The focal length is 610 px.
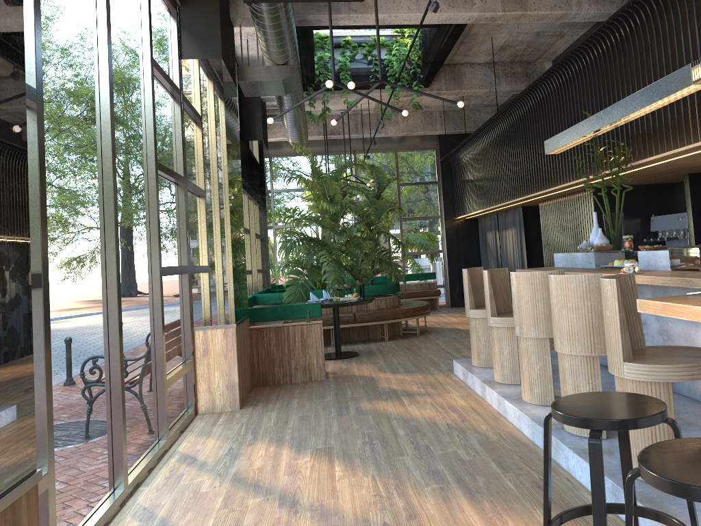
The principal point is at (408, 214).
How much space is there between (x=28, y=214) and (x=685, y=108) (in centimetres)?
499

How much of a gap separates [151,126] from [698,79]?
3.94m

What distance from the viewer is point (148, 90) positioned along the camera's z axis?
4.64m

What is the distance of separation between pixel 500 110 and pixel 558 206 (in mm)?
1776

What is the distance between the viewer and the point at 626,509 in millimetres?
1701

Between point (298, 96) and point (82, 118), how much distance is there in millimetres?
5102

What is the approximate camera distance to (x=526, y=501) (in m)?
3.13

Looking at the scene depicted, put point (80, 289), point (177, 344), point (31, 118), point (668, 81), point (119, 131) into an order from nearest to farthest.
point (31, 118)
point (80, 289)
point (119, 131)
point (668, 81)
point (177, 344)

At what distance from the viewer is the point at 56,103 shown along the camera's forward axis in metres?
3.04

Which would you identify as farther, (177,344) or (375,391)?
(375,391)

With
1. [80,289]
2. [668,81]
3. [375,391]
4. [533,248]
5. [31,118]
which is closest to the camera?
[31,118]

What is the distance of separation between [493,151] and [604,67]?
14.5ft

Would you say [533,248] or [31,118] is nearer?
[31,118]

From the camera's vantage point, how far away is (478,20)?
23.3 ft

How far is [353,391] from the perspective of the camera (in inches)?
235

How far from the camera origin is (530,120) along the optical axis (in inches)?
352

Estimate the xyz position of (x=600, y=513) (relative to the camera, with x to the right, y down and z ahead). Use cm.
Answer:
(64, 99, 202)

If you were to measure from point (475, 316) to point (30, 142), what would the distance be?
4.24m

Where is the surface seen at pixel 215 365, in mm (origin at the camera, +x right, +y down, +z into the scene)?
(-1759, 1376, 5540)

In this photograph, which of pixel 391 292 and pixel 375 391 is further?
pixel 391 292

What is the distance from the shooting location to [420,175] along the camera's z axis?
14359 millimetres

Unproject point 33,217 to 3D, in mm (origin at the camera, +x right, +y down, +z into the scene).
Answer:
(-1638, 14, 2657)

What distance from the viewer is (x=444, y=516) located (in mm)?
3021
